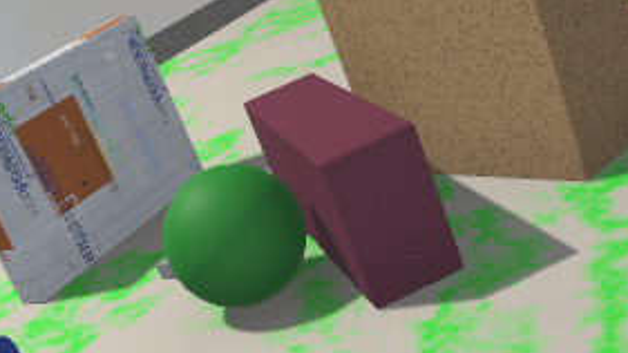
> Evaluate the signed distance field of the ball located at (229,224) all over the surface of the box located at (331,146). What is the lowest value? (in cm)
0.5
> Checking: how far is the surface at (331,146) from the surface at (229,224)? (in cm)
5.8
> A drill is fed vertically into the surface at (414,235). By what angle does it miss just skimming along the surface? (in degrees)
0
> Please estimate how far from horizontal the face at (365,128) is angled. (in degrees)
0
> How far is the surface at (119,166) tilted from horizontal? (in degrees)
90
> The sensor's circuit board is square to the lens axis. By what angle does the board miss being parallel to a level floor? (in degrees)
72
